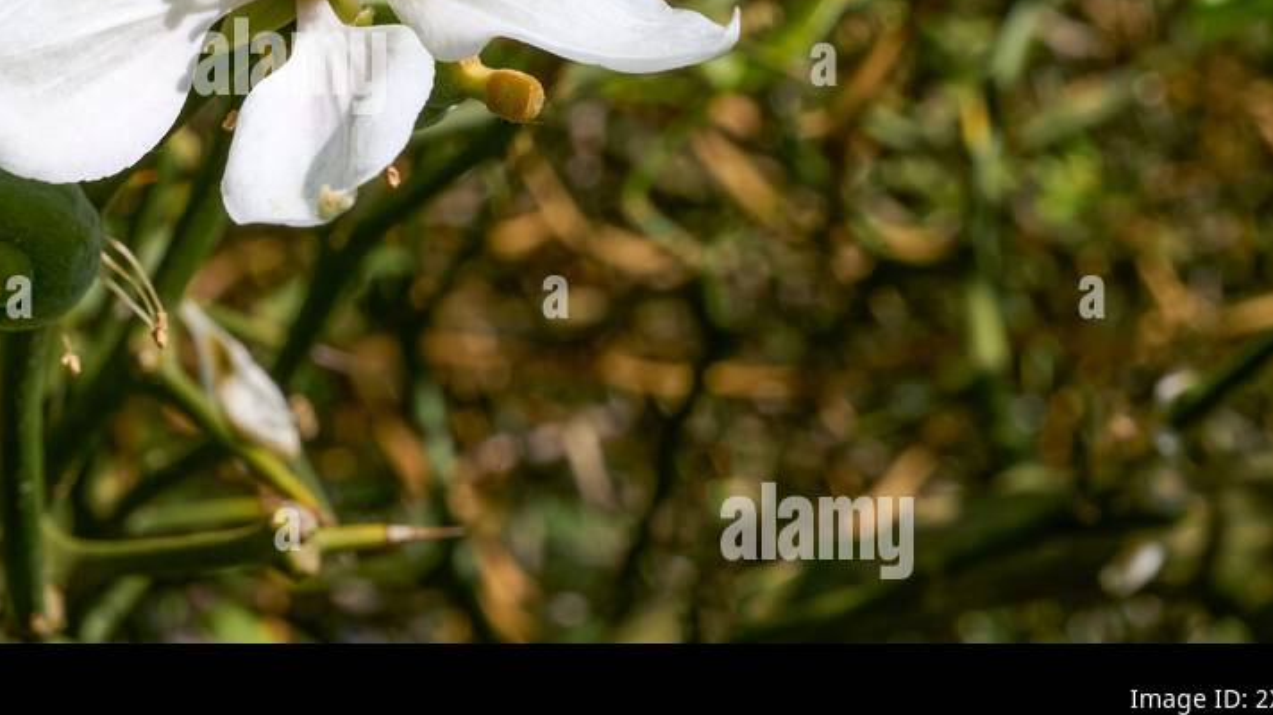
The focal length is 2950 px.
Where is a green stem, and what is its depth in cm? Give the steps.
Position in the image: (24, 476)
Opposite edges: (24, 335), (24, 631)
Apparent span = 631 - 335 = 296 px
Real span ≈ 1.7 cm
Depth = focal length × real span / apparent span = 2950 × 1.7 / 296 = 16.9 cm
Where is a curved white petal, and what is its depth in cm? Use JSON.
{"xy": [531, 2], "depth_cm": 15.3}
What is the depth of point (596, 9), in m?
0.152
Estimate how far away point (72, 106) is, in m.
0.147
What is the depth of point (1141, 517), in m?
0.240
